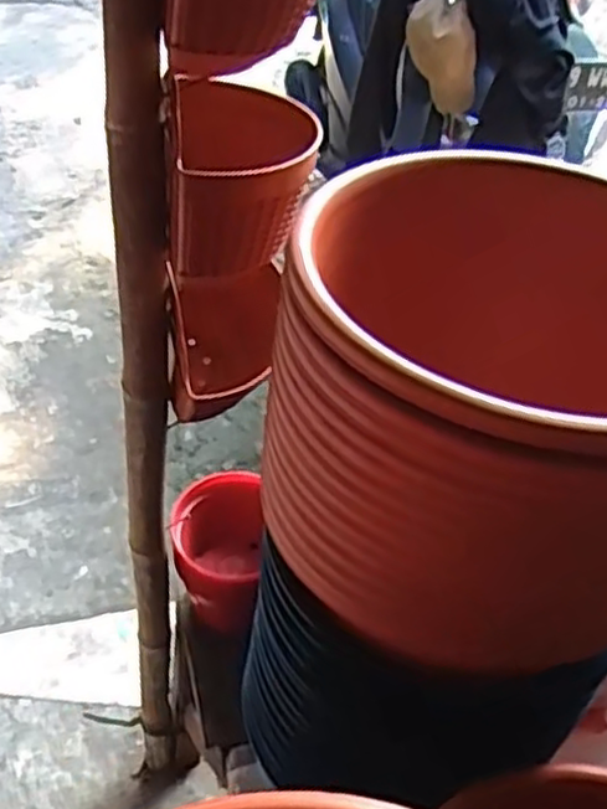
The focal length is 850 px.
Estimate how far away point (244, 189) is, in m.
0.666
